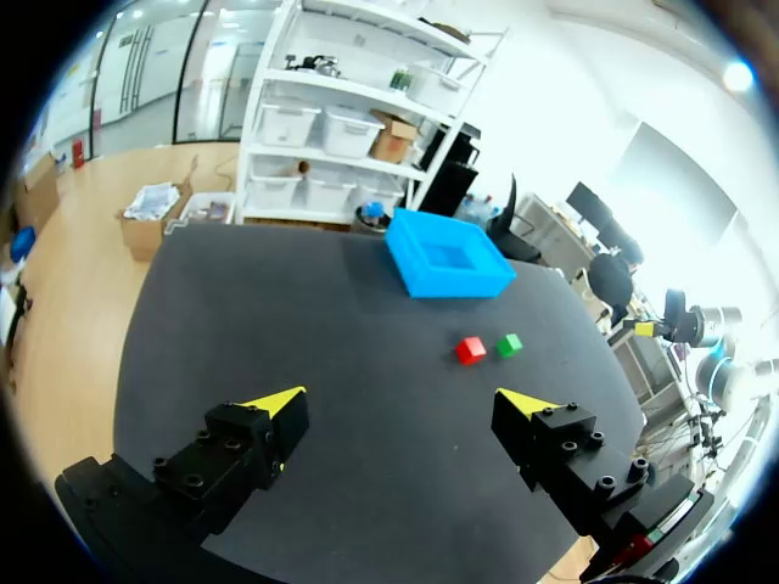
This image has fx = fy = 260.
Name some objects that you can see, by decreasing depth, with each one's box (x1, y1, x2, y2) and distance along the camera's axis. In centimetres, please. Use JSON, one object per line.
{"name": "computer monitor", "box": [566, 182, 612, 231], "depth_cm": 232.5}
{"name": "white plastic storage box", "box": [351, 173, 404, 209], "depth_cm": 164.2}
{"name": "black office chair", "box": [487, 174, 542, 263], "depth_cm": 155.5}
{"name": "white storage shelf", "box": [242, 197, 353, 225], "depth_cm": 140.2}
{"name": "white plastic storage box", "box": [306, 168, 355, 213], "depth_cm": 138.7}
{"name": "cardboard box", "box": [370, 109, 417, 163], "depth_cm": 126.8}
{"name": "white plastic storage box", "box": [246, 157, 302, 209], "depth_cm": 121.6}
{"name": "white plastic storage box", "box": [179, 192, 235, 224], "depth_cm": 113.2}
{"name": "white storage shelf", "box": [248, 135, 425, 180], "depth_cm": 113.0}
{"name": "white plastic storage box", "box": [324, 106, 385, 158], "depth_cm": 109.7}
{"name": "white plastic storage box", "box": [407, 64, 469, 116], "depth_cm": 103.6}
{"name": "white plastic storage box", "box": [259, 97, 321, 147], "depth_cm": 94.1}
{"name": "blue plastic bin", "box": [386, 209, 516, 298], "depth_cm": 53.7}
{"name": "green cube", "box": [497, 333, 522, 358], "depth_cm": 41.1}
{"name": "red cube", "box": [455, 337, 487, 365], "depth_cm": 36.1}

